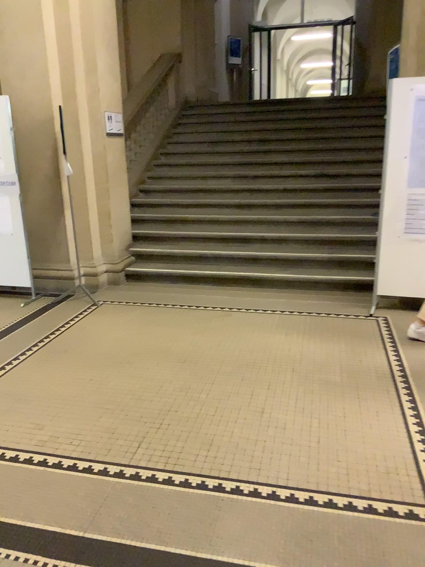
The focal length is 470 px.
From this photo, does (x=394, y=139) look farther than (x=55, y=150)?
No

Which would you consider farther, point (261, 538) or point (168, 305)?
point (168, 305)

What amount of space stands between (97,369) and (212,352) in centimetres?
83

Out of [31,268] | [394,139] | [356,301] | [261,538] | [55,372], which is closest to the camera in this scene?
[261,538]

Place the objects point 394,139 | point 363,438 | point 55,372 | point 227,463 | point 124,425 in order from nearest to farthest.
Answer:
1. point 227,463
2. point 363,438
3. point 124,425
4. point 55,372
5. point 394,139

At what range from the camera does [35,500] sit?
2039mm

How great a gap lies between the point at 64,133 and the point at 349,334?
334 centimetres

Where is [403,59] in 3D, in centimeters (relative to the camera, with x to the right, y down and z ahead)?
(170, -193, 420)

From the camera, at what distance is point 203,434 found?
2471 mm

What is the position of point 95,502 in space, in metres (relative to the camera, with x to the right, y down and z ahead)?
(-0.50, 0.96, 2.02)

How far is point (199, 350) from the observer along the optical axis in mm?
3516

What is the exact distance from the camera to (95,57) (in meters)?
4.88

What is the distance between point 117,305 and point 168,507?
8.92ft

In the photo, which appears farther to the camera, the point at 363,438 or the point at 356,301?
the point at 356,301

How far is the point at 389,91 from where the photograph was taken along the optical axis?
3.90 m

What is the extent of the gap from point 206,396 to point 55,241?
9.26ft

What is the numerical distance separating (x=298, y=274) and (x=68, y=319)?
7.73 feet

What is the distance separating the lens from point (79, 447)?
2.38 meters

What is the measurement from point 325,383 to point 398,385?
1.46ft

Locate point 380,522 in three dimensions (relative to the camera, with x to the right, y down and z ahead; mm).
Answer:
(668, 969, 1866)

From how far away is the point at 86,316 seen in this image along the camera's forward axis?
4.24m

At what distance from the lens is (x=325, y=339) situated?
3652mm

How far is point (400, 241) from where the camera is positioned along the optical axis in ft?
13.3
